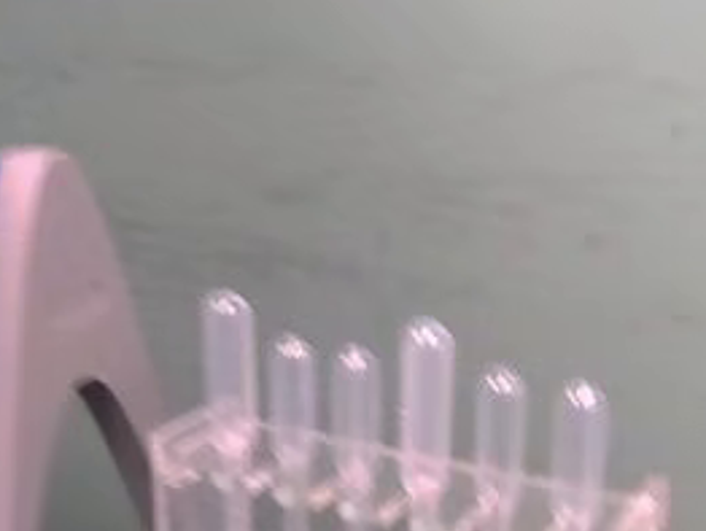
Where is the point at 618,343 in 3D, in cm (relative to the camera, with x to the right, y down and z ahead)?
(16.9, 5.1, 68.1)

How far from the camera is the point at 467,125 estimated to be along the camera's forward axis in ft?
2.274

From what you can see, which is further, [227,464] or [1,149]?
[1,149]

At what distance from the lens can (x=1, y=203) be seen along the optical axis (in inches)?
13.52

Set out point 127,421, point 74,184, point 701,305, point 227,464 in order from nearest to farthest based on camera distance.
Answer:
1. point 227,464
2. point 74,184
3. point 127,421
4. point 701,305

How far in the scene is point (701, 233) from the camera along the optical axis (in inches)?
25.35

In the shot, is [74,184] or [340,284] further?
[340,284]

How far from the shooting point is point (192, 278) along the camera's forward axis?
815 millimetres

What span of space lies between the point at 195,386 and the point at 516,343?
0.269 m

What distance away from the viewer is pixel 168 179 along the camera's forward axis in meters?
0.806

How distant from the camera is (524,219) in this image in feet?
2.263

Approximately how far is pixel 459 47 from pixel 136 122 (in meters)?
0.263

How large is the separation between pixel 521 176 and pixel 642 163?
7.6cm

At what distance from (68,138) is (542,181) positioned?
381 mm

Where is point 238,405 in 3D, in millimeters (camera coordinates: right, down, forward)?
(-37, 45, 338)

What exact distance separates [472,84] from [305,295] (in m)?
0.195

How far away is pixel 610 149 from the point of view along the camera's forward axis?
2.156 feet

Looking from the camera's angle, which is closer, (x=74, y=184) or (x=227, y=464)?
(x=227, y=464)

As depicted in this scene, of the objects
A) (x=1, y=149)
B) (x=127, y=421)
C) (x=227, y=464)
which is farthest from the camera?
(x=1, y=149)

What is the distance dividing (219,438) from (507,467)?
96 millimetres

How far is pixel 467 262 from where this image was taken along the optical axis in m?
0.715

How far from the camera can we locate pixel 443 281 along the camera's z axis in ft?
2.377

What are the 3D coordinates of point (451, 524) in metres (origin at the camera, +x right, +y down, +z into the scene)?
(0.028, 0.073, 0.296)
